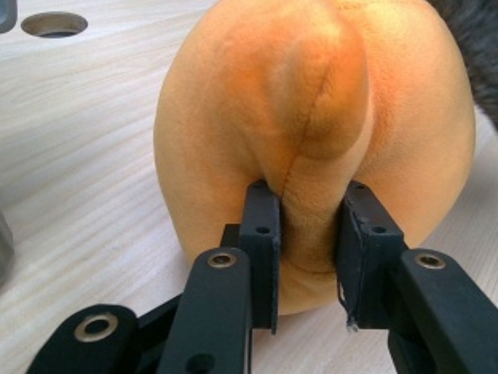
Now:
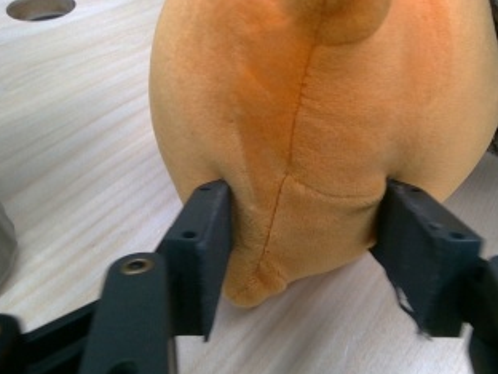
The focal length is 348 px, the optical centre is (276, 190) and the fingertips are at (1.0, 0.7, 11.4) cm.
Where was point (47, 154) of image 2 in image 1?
[48, 167]
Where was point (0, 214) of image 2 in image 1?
[1, 222]
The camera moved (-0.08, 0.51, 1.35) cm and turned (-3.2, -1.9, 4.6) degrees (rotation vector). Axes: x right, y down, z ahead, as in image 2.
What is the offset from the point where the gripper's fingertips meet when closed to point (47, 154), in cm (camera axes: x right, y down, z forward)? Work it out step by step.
In image 1: (48, 167)
Lens distortion: small
With the camera's turn undone = (48, 167) rotated by (3.2, 1.9, -4.6) degrees = (61, 166)
Shift in x = 61 − 47 = 14 px
Pixels from centre = 61 − 276 = -215 px
Depth = (focal length × move right − pixels from centre × move ahead) ÷ shift = (348 × (-0.08) − (-215) × 1.35) ÷ 14 = (-27.84 − (-290.25)) ÷ 14 = 262.41 ÷ 14 = 18.7 cm
Right of the camera ≈ -12.5 cm
Down from the camera ≈ -2.0 cm
From the fingertips = (right, down, depth) − fingertips = (-12.5, -2.0, 18.7) − (1.0, 0.7, 11.4) = (-13.5, -2.7, 7.3) cm
Between the fingers? no
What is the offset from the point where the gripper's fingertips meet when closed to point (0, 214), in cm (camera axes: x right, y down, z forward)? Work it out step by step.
In image 1: (1, 222)
Lens distortion: small
With the camera's turn undone = (1, 222) rotated by (3.2, 1.9, -4.6) degrees = (23, 223)
Shift in x = 23 − 0 = 23 px
Pixels from centre = 23 − 276 = -253 px
Depth = (focal length × move right − pixels from centre × move ahead) ÷ shift = (348 × (-0.08) − (-253) × 1.35) ÷ 23 = (-27.84 − (-341.55)) ÷ 23 = 313.71 ÷ 23 = 13.6 cm
Right of the camera = (x − centre x) × depth ÷ focal length = (0 − 276) × 13.6 ÷ 348 = -10.8 cm
Down from the camera = (y − centre y) × depth ÷ focal length = (214 − 190) × 13.6 ÷ 348 = 0.9 cm
From the fingertips = (right, down, depth) − fingertips = (-10.8, 0.9, 13.6) − (1.0, 0.7, 11.4) = (-11.8, 0.2, 2.2) cm
Between the fingers? no
